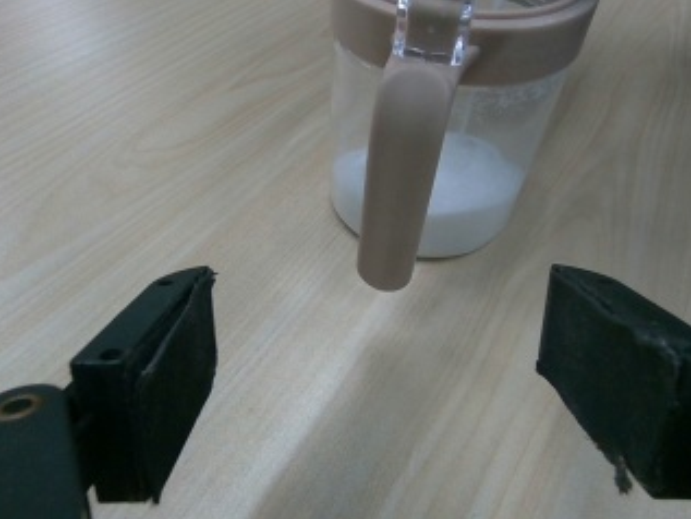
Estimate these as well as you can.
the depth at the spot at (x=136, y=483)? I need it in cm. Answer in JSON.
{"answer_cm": 6.8}
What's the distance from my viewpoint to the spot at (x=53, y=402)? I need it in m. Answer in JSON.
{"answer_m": 0.063}
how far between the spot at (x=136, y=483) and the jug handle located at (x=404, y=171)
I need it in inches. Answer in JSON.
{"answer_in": 3.5}
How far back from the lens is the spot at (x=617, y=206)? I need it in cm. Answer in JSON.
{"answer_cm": 21.6}
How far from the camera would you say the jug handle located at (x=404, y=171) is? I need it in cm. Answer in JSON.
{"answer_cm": 12.2}
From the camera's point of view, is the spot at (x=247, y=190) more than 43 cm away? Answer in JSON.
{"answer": false}
